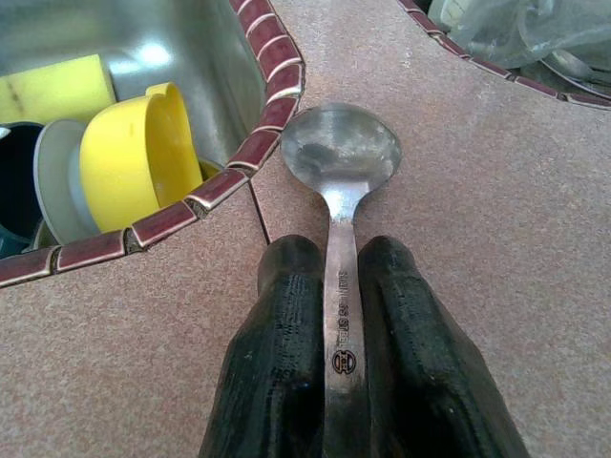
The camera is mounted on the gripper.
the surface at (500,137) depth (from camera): 141 mm
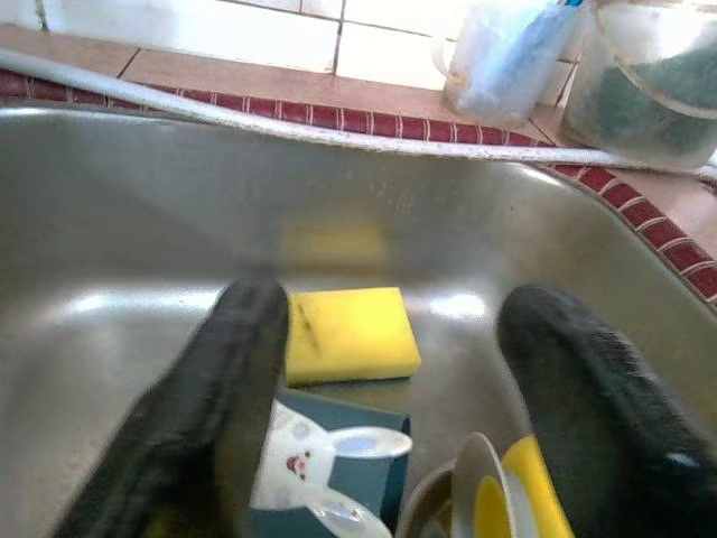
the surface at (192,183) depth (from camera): 280 mm
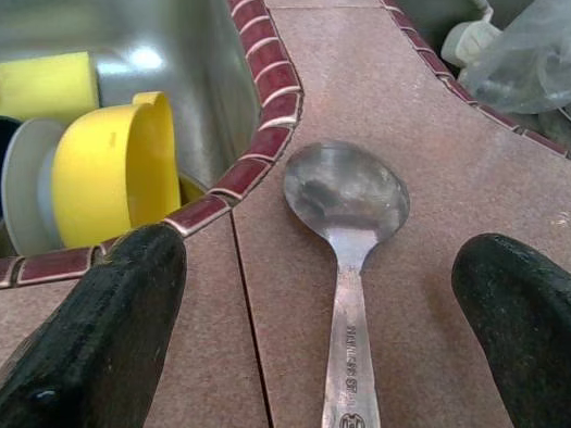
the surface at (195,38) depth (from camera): 346 mm
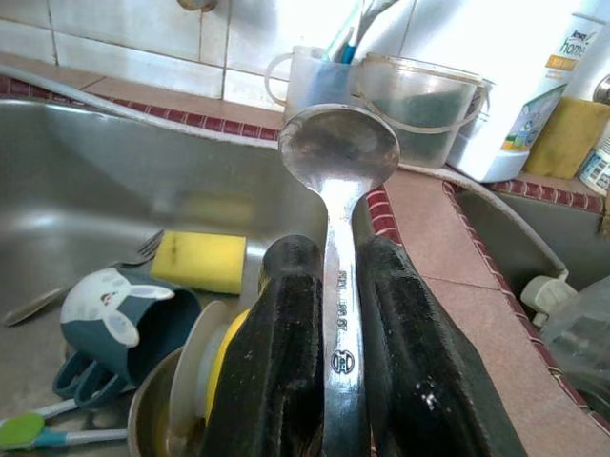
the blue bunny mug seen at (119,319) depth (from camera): 284 mm
